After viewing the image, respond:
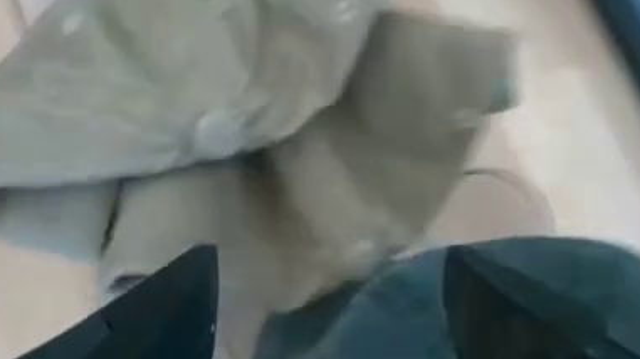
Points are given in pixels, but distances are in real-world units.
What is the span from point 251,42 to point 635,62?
0.30 m

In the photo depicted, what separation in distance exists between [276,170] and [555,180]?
0.23 metres

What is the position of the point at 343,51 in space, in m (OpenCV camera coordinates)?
(0.008, -0.046, 0.199)

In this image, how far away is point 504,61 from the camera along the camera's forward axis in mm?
203

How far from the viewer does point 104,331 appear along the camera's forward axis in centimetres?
6.8

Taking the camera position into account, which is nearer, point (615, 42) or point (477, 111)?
point (477, 111)

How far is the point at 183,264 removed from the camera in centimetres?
9.4

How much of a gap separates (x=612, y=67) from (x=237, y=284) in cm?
32.9

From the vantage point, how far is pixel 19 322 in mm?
296

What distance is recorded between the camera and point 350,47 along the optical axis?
7.82 inches

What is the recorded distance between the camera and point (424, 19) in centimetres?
20.9

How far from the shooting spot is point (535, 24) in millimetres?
389

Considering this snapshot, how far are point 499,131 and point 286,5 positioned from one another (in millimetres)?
208

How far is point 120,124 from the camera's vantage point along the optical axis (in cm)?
17.0

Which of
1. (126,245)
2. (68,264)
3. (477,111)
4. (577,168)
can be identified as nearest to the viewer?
(126,245)

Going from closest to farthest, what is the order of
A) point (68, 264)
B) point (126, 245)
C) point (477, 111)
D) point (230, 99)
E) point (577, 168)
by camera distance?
point (126, 245) → point (230, 99) → point (477, 111) → point (68, 264) → point (577, 168)

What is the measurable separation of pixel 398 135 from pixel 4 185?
144mm

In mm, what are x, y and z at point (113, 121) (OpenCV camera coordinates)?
(-66, -19, 170)

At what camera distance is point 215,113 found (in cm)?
17.7

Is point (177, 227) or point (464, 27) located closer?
point (177, 227)

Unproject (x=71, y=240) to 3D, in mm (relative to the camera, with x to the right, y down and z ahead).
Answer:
(-85, 21, 178)

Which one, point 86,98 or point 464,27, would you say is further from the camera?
point 464,27

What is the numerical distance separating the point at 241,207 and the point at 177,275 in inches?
4.40
